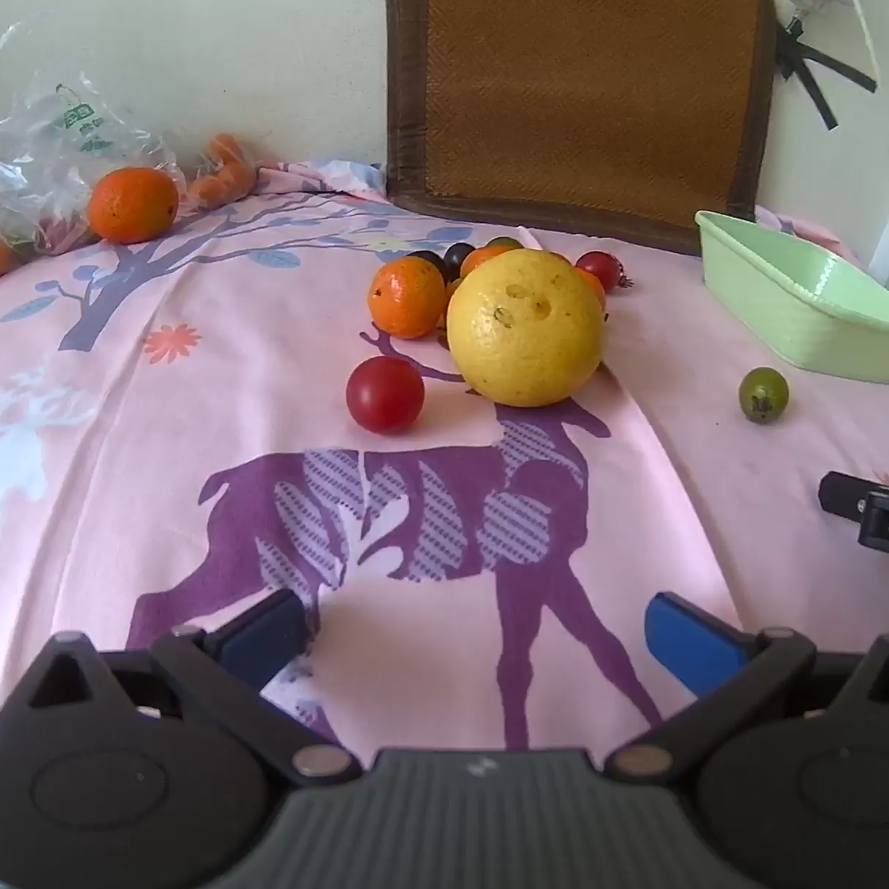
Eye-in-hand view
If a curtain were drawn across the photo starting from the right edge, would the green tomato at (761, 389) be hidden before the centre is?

yes

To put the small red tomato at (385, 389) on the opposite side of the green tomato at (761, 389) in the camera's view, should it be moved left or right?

right

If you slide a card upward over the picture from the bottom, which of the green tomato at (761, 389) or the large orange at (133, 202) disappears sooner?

the green tomato

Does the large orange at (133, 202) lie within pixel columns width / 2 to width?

no

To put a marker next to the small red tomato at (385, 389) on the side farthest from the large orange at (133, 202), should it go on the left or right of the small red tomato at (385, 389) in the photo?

right

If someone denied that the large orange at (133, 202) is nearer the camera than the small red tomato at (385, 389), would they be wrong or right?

right

